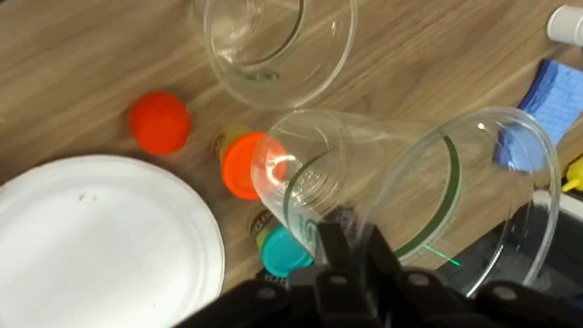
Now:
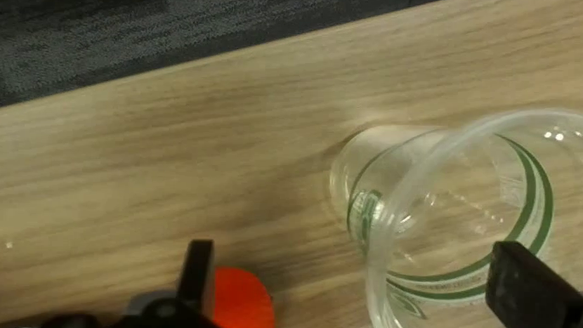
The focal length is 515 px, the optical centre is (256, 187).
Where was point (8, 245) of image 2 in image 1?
[2, 120]
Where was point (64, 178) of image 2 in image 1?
[21, 64]
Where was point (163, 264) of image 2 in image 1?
[107, 104]
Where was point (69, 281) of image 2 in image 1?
[51, 133]
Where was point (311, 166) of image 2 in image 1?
[181, 9]
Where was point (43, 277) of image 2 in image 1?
[32, 135]
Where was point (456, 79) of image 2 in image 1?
out of view
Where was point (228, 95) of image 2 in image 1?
out of view
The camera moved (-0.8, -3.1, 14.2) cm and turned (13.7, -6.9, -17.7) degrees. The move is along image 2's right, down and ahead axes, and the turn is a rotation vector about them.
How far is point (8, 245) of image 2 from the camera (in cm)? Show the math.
In image 1: (2, 120)
Lens distortion: small
With the camera's turn undone = (2, 120) rotated by (-13.7, 6.9, 17.7) degrees = (90, 182)
Parallax in x = 90 − 8 = 82 px
Pixels from centre = 90 − 256 = -166 px
Depth = (focal length × move right − pixels from centre × move ahead) / parallax = (515 × (-0.8) − (-166) × 14.2) / 82 = (-412 − (-2357.2)) / 82 = 1945.2 / 82 = 23.7 cm
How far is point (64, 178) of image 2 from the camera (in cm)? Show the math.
In image 1: (21, 64)
Lens distortion: small
With the camera's turn undone = (21, 64) rotated by (-13.7, 6.9, 17.7) degrees = (125, 139)
Parallax in x = 125 − 64 = 61 px
Pixels from centre = 125 − 256 = -131 px
Depth = (focal length × move right − pixels from centre × move ahead) / parallax = (515 × (-0.8) − (-131) × 14.2) / 61 = (-412 − (-1860.2)) / 61 = 1448.2 / 61 = 23.7 cm
